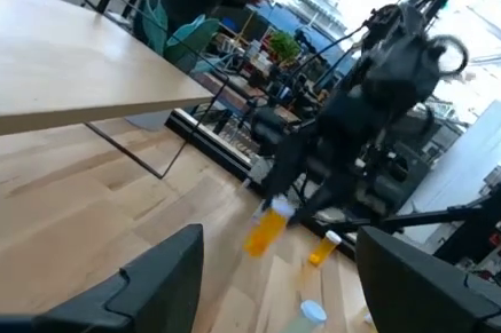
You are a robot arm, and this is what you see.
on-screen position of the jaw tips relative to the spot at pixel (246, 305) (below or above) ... Above
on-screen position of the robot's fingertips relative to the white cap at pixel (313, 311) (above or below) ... Above
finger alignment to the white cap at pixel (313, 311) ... Right by 4.9 cm; down by 19.6 cm
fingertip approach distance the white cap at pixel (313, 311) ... 20.7 cm
